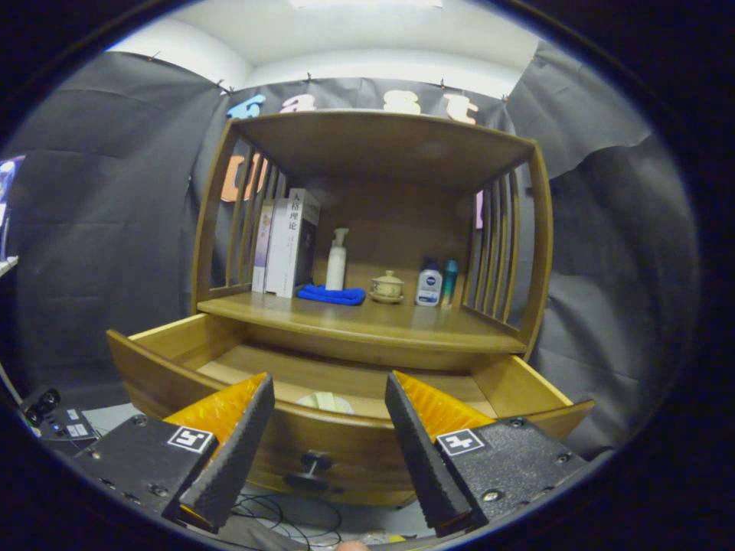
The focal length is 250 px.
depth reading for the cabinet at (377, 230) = 66 cm
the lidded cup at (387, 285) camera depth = 58 cm
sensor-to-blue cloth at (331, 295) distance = 52 cm
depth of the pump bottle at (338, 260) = 62 cm
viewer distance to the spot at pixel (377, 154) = 48 cm
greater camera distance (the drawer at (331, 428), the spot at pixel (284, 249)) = the spot at pixel (284, 249)
